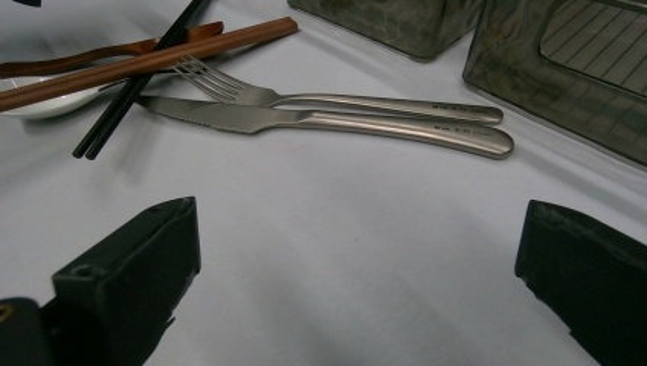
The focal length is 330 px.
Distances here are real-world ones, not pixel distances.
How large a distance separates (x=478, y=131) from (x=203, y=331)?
0.511 ft

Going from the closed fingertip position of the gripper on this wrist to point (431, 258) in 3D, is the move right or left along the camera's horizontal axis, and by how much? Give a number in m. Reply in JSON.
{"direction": "right", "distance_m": 0.035}

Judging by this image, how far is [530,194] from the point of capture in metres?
0.148

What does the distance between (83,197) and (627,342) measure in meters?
0.217

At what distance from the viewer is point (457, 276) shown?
5.07 inches

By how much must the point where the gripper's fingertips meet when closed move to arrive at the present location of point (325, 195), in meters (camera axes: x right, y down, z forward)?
(-0.008, 0.000, 0.047)

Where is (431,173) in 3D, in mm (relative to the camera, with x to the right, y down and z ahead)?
(52, -5, 161)

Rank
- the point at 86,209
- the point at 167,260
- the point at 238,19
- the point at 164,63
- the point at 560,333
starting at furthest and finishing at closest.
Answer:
1. the point at 238,19
2. the point at 164,63
3. the point at 86,209
4. the point at 560,333
5. the point at 167,260

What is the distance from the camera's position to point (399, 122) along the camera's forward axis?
0.582ft

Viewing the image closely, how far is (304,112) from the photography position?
7.52 inches

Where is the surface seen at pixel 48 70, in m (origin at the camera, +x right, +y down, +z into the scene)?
(-0.207, -0.084, 0.247)

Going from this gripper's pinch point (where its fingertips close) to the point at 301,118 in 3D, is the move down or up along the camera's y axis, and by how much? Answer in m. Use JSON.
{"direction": "up", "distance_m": 0.043}

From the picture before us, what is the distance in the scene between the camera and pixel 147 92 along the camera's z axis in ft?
0.749

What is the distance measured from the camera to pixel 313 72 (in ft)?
0.731

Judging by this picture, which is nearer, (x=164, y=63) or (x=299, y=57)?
(x=164, y=63)

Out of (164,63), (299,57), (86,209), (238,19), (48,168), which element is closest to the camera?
(86,209)

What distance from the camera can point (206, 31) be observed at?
0.238 metres

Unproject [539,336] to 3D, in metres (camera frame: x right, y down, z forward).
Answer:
(0.074, 0.053, 0.113)

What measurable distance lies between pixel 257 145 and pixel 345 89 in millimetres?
67

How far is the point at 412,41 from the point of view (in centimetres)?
21.2

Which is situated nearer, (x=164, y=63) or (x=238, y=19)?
(x=164, y=63)

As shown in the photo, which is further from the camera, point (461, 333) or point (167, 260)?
point (461, 333)

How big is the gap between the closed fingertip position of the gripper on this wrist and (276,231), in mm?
50

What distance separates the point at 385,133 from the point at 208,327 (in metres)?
0.123

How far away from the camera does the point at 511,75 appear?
175 mm

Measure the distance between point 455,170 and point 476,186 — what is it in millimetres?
13

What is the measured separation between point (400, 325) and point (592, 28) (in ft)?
0.511
